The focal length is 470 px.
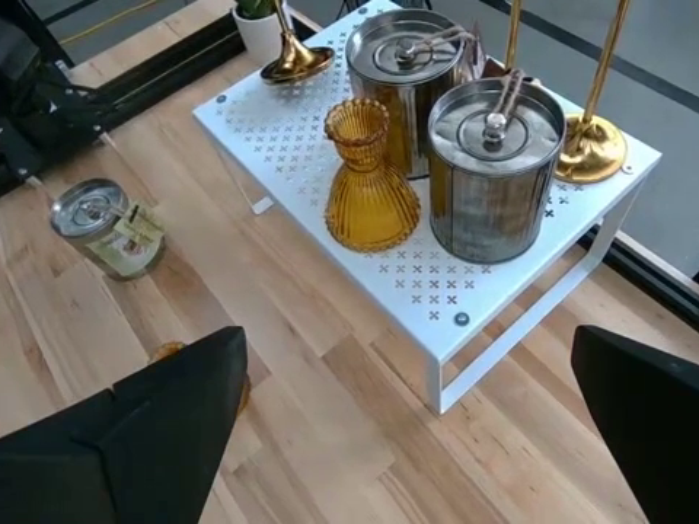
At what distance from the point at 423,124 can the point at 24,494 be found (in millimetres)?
300

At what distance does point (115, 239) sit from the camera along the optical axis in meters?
0.492

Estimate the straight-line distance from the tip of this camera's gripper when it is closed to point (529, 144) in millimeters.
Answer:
184

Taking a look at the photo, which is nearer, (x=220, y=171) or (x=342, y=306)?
(x=342, y=306)

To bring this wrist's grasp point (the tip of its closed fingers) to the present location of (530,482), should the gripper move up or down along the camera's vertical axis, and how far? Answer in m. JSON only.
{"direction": "down", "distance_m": 0.161}

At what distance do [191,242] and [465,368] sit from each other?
34.2 centimetres

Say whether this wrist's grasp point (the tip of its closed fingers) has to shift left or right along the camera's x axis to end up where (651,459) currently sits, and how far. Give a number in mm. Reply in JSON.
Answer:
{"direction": "right", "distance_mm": 37}

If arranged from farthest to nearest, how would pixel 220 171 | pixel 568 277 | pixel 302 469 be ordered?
pixel 220 171 → pixel 568 277 → pixel 302 469

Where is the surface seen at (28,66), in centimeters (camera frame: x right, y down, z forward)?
(-37.7, -23.0, 57.0)

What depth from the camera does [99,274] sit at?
562mm

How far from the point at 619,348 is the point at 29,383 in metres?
0.576

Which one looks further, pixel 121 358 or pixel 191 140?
pixel 191 140

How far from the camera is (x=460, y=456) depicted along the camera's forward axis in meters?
0.395

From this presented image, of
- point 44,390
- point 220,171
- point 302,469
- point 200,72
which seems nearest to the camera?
point 302,469

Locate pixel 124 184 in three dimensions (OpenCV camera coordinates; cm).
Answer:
(-29.4, -10.2, 63.3)

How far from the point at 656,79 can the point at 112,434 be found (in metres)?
2.123

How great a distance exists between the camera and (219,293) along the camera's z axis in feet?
1.708

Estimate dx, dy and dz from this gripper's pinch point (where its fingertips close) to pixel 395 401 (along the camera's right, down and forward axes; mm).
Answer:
(26, 107, 320)

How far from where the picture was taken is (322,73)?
43.3cm

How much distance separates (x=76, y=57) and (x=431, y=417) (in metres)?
2.735

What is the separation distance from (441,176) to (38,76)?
1.933 feet

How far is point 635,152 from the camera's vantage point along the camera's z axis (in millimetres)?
336

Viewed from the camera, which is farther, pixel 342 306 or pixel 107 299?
pixel 107 299

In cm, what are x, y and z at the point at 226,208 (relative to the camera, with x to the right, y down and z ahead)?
(-14.8, -6.4, 58.1)

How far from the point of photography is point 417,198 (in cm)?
34.0

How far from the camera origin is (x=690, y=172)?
1461mm

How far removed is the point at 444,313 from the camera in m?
0.298
